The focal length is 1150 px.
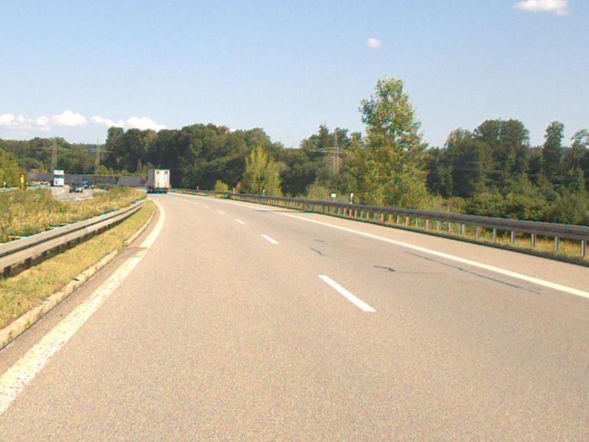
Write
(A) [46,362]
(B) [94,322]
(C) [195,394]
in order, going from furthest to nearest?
(B) [94,322]
(A) [46,362]
(C) [195,394]

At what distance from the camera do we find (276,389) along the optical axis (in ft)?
28.4

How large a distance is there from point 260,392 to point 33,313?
482 cm

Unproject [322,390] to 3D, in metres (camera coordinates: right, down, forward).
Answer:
(0.21, 1.22, 8.75)

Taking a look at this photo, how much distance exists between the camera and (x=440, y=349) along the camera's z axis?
11.0 m

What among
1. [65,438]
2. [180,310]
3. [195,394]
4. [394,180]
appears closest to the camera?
[65,438]

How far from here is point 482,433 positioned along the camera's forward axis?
286 inches

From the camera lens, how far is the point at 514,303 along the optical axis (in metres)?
15.4

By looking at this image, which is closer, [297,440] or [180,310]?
[297,440]

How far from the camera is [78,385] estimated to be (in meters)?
8.73

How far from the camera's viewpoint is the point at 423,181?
72.2 meters

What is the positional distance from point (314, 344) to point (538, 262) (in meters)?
13.7

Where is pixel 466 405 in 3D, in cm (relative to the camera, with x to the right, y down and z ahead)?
(120, 123, 818)

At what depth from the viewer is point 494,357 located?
10.7 meters

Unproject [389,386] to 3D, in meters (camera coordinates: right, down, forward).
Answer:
(0.72, 1.20, 8.87)

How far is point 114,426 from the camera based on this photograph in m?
7.27

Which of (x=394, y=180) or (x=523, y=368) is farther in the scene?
(x=394, y=180)

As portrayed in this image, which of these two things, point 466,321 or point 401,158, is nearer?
point 466,321

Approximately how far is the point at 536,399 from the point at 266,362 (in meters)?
2.49

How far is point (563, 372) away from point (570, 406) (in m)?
1.57

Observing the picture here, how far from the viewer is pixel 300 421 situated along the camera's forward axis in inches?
296

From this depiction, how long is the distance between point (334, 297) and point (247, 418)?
842cm

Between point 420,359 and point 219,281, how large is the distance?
27.1ft
